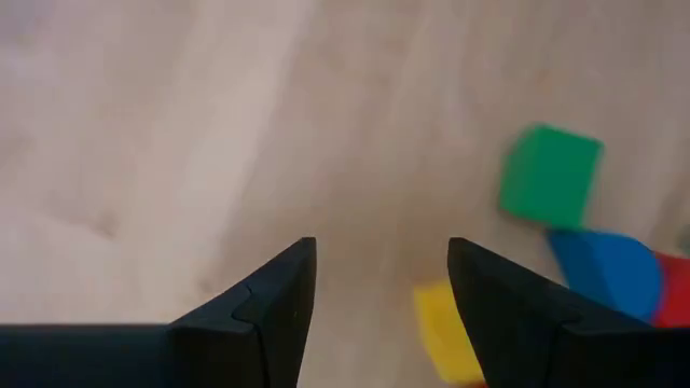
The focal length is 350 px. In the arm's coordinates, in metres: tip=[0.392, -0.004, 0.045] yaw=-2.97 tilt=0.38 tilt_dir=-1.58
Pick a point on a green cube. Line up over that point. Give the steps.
Green cube: at (550, 176)
Where the gripper would land: (363, 242)
Gap right in the image ≈ 0.072 m
Gap up in the image ≈ 0.028 m
Image right, in the arm's axes = (cos(yaw), sin(yaw)) = (cos(-2.97), sin(-2.97)) = (-0.985, -0.171)
Image up, in the arm's axes = (-sin(yaw), cos(yaw)) = (0.171, -0.985)
Move = gap right · image right + gap up · image up = 0.072 · (-0.985, -0.171) + 0.028 · (0.171, -0.985) = (-0.066, -0.040) m
Goal = tip + move = (0.392, -0.004) + (-0.066, -0.040) = (0.326, -0.044) m
Length of the move = √((-0.066)² + (-0.040)²) = 0.077 m
Lined up already (within 0.02 m)? 0.077 ≥ 0.02, so no
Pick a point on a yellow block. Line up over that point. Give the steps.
Yellow block: at (444, 333)
Where the gripper would land: (363, 242)
Gap right in the image ≈ 0.029 m
Gap up in the image ≈ -0.032 m
Image right, in the arm's axes = (cos(yaw), sin(yaw)) = (cos(-2.97), sin(-2.97)) = (-0.985, -0.171)
Image up, in the arm's axes = (-sin(yaw), cos(yaw)) = (0.171, -0.985)
Move = gap right · image right + gap up · image up = 0.029 · (-0.985, -0.171) + (-0.032) · (0.171, -0.985) = (-0.034, 0.027) m
Goal = tip + move = (0.392, -0.004) + (-0.034, 0.027) = (0.358, 0.023) m
Length of the move = √((-0.034)² + 0.027²) = 0.043 m
Lined up already (within 0.02 m)? 0.043 ≥ 0.02, so no
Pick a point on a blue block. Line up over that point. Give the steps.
Blue block: at (604, 273)
Where the gripper would land: (363, 242)
Gap right in the image ≈ 0.090 m
Gap up in the image ≈ -0.009 m
Image right, in the arm's axes = (cos(yaw), sin(yaw)) = (cos(-2.97), sin(-2.97)) = (-0.985, -0.171)
Image up, in the arm's axes = (-sin(yaw), cos(yaw)) = (0.171, -0.985)
Move = gap right · image right + gap up · image up = 0.090 · (-0.985, -0.171) + (-0.009) · (0.171, -0.985) = (-0.090, -0.007) m
Goal = tip + move = (0.392, -0.004) + (-0.090, -0.007) = (0.302, -0.011) m
Length of the move = √((-0.090)² + (-0.007)²) = 0.090 m
Lined up already (within 0.02 m)? 0.090 ≥ 0.02, so no
